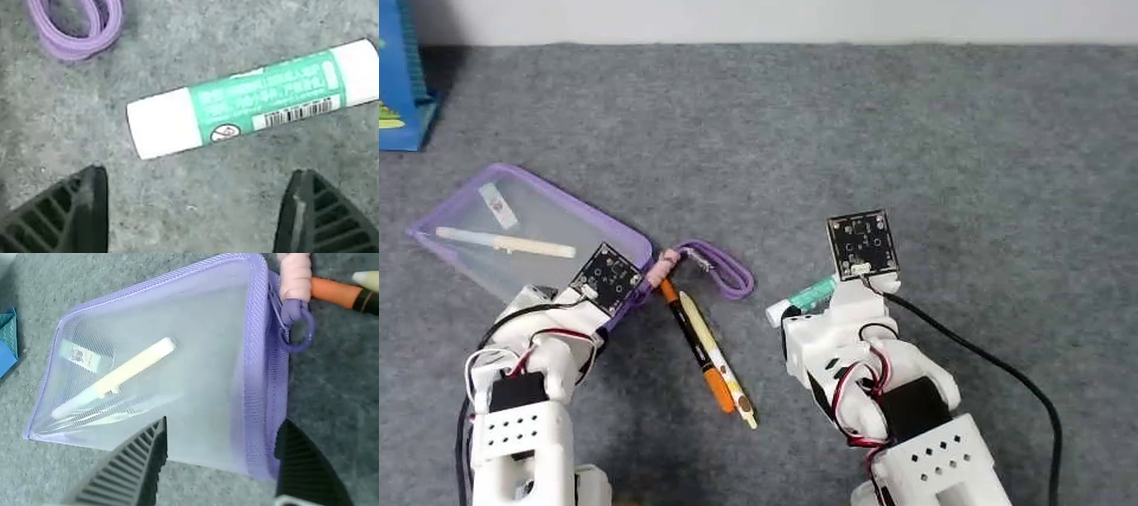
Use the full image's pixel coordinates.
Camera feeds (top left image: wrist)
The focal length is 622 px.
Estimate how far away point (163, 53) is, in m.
0.229
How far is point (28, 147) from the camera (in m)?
0.224
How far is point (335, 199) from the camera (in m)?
0.120
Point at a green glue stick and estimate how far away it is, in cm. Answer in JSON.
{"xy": [259, 100], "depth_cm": 20.0}
